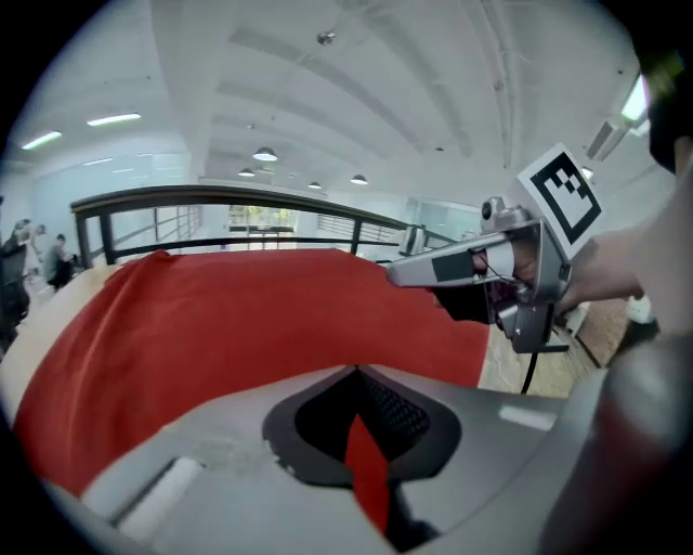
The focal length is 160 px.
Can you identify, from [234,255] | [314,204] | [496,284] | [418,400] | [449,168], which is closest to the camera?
[418,400]

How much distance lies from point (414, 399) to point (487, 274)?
0.11 metres

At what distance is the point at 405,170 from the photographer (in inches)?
191.09

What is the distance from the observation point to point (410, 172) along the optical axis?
4.78m

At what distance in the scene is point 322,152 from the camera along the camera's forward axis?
4.92 m

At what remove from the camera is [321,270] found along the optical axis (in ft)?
1.81

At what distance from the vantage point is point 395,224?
1.49m

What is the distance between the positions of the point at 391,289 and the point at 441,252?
373 mm

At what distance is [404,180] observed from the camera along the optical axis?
5026 mm

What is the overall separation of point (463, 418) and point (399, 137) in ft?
18.66

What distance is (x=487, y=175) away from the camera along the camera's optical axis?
3.35 metres

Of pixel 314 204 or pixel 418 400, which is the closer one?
pixel 418 400

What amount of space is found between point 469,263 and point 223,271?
1.799 ft

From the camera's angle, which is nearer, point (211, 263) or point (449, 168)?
point (211, 263)

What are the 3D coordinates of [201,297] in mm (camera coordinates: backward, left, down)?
(-270, 308, 28)

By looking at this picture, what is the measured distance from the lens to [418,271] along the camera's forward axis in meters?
0.14

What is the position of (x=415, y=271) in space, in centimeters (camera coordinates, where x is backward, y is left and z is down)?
(-13.9, -5.7, -1.1)

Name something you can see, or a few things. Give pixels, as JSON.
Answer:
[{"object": "cloth", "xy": [248, 315]}]
